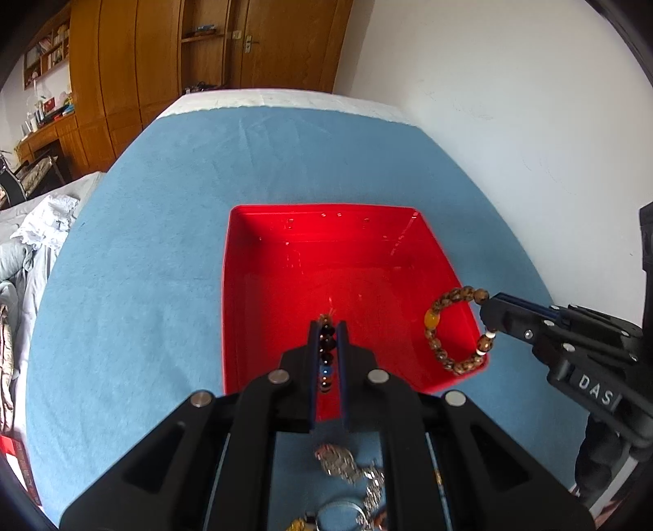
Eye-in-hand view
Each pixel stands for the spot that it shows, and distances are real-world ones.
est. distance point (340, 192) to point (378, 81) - 130 cm.
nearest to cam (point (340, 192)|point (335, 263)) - Point (335, 263).
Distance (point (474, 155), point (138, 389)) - 95 cm.
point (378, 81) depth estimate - 119 cm.
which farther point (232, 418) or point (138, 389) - Point (138, 389).
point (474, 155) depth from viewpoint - 65 cm.
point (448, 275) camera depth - 27 cm.
